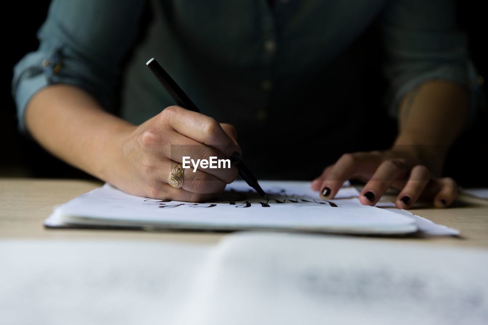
By my estimate, the white paper at pixel <235, 210> is thirty-four centimetres from the camera.
By my estimate, the black pen at pixel <191, 106> is thirty-nine centimetres from the camera.
By my estimate, pixel <293, 266> is twenty-six centimetres from the camera.
By my estimate, pixel <421, 120> is fifty-eight centimetres from the camera.
By my estimate, pixel <368, 268> is twenty-six centimetres from the camera.
By my estimate, pixel <403, 265> is twenty-six centimetres from the camera.
As the crow flies, the black pen at pixel <191, 106> to the white paper at pixel <235, 210> is ten centimetres.
